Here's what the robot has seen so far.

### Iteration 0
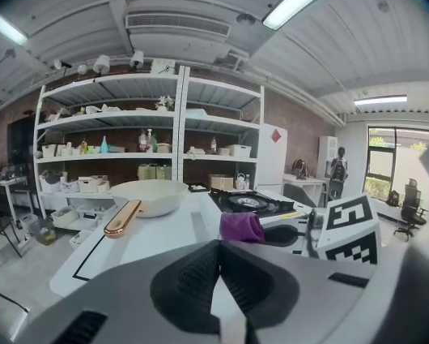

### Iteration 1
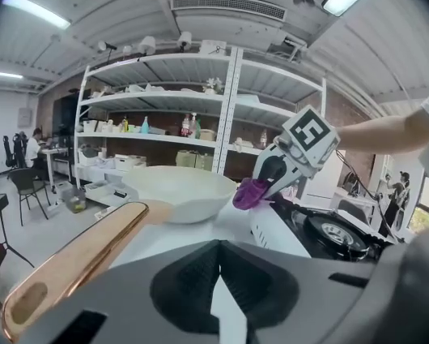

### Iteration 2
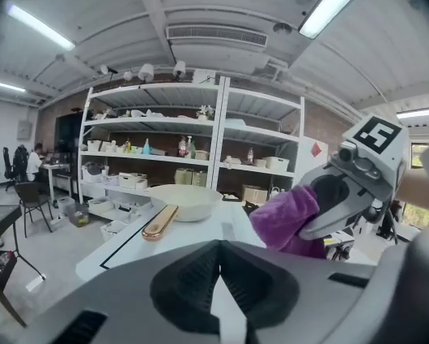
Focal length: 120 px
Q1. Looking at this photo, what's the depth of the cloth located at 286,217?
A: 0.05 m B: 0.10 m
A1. B

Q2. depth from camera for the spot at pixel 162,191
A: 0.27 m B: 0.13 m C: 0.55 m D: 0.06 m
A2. C

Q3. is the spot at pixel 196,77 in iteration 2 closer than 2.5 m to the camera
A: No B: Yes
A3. B

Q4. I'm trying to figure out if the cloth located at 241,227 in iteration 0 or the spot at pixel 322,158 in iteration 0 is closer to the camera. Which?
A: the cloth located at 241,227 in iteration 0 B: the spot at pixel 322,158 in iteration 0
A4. A

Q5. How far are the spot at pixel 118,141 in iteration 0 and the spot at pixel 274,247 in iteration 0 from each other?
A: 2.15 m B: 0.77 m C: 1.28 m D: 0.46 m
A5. A

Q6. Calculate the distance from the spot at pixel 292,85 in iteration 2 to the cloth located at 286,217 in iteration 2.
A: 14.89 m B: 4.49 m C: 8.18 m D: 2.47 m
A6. D

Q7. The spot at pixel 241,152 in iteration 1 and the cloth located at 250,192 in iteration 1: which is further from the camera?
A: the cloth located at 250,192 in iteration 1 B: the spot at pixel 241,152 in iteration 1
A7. B

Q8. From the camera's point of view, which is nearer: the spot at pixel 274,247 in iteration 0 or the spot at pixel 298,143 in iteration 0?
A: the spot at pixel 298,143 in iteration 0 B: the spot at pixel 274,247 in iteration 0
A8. B

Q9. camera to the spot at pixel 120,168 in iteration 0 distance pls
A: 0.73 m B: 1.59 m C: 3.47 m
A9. B

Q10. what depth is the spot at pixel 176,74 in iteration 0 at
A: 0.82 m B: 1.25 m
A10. B

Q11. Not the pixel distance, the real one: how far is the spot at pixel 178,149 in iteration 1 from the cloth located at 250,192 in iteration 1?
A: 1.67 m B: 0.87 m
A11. A

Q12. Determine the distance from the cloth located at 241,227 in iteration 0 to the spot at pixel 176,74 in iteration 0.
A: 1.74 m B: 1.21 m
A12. A

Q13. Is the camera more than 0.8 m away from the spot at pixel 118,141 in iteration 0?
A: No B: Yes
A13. B

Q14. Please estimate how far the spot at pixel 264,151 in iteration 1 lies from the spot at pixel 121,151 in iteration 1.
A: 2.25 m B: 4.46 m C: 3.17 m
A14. A

